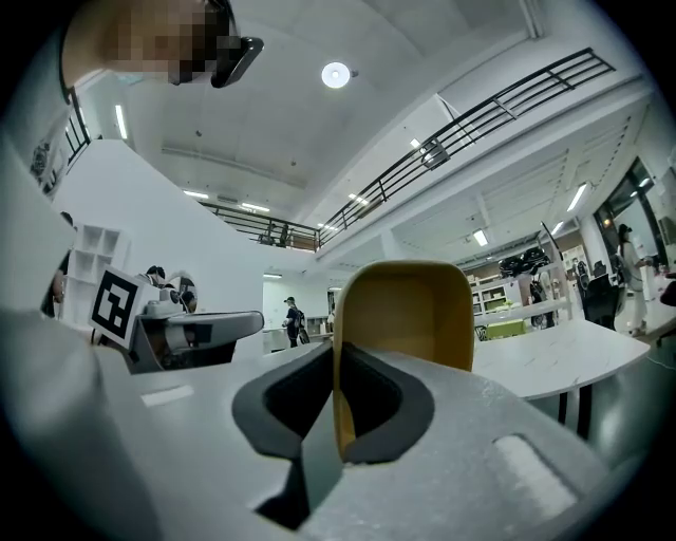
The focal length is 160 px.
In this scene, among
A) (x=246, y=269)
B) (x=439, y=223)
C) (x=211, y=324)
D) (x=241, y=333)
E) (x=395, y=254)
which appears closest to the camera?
(x=211, y=324)

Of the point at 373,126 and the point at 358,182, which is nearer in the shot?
the point at 373,126

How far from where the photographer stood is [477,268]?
4.690 m

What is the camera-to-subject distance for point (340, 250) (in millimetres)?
3405

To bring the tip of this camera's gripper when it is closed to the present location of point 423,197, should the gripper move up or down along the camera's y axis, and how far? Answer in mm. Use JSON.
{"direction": "up", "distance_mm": 1014}

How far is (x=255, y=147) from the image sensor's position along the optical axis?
149.36 inches

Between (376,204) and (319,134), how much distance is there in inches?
110.59

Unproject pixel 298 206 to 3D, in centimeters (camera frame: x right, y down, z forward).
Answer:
(-160.2, -246.3, 623.4)

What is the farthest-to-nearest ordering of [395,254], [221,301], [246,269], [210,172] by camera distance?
1. [210,172]
2. [395,254]
3. [246,269]
4. [221,301]

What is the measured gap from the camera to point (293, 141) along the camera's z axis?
3.785 meters

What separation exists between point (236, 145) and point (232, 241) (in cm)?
401.1

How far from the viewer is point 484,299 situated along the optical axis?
427.7 cm

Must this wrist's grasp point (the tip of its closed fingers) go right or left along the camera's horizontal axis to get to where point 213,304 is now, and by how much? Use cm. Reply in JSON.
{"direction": "left", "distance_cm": 142.4}

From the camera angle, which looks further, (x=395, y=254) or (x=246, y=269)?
(x=395, y=254)

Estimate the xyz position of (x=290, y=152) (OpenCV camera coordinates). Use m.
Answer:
(-1.395, -3.421, 4.116)

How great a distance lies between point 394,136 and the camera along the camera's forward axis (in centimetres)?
374.4

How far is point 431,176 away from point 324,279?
14.724 feet

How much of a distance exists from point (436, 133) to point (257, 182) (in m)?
5.429

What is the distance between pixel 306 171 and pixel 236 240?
4.025 m

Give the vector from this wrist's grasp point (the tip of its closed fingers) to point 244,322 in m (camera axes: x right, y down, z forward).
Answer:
(-0.097, 0.009, 0.052)

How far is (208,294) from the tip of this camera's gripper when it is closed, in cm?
208.8

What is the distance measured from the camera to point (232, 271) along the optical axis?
1.817m

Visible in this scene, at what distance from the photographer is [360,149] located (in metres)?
3.228

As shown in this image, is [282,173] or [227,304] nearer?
[227,304]

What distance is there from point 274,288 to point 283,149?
4.188 m

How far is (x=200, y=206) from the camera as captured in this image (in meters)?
1.671

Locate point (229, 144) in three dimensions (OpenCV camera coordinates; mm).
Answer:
(-3186, -3625, 3508)
